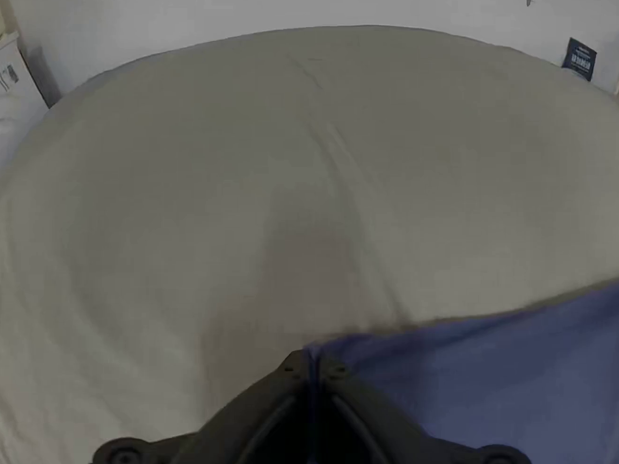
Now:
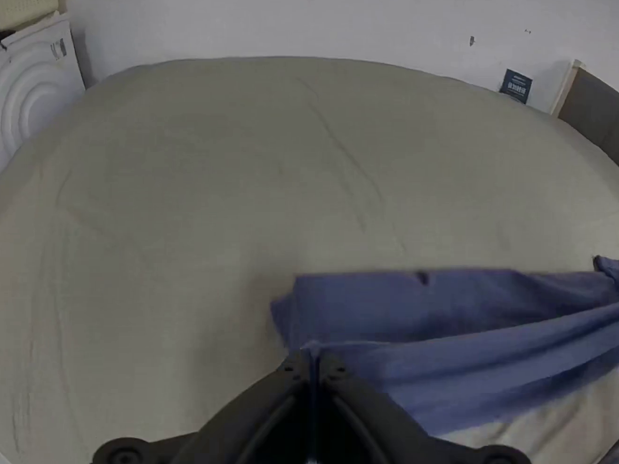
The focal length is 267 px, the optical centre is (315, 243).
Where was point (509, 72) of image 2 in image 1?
[572, 41]
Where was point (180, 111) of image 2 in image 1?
[88, 165]
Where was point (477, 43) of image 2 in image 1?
[534, 3]
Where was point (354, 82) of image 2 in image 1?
[387, 59]
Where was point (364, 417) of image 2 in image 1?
on the gripper
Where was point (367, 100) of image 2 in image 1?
[419, 96]
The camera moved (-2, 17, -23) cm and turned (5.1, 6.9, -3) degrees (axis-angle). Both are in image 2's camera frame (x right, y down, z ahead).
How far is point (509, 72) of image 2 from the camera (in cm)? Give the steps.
Same point in image 1: (572, 41)
Lens distortion: too large to triangulate
Depth ≈ 81.8 cm
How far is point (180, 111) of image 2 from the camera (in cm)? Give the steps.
Same point in image 1: (88, 165)
Lens distortion: too large to triangulate
Depth ≈ 42.9 cm
